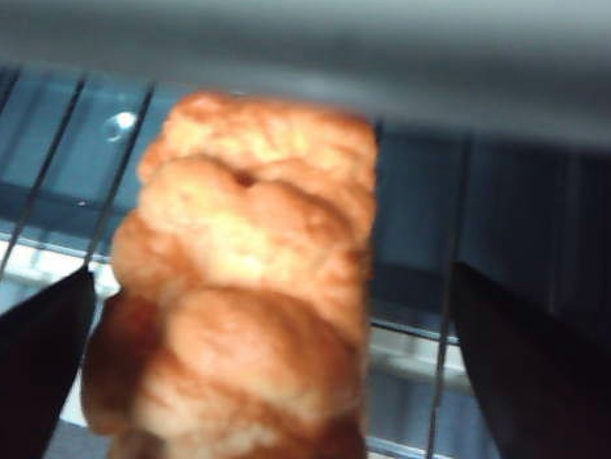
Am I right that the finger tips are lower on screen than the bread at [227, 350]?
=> no
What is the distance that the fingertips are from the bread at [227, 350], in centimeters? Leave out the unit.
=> 2.7
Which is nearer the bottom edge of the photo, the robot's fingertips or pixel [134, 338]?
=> pixel [134, 338]
